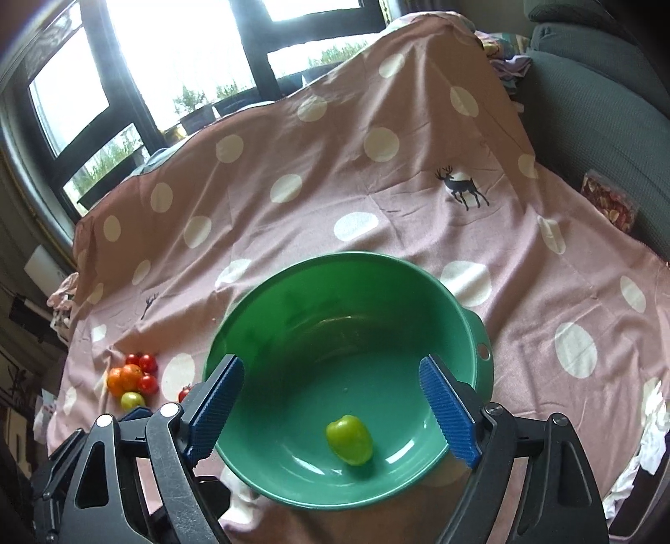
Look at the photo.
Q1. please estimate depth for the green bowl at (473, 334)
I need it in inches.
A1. 5.8 inches

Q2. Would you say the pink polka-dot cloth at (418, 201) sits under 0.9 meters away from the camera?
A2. Yes

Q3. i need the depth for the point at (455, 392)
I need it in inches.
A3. 3.3 inches

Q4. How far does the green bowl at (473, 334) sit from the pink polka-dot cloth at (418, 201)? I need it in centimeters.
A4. 29.1 centimeters

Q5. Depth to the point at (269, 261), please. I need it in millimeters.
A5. 364 millimeters

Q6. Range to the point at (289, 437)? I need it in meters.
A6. 0.200 meters

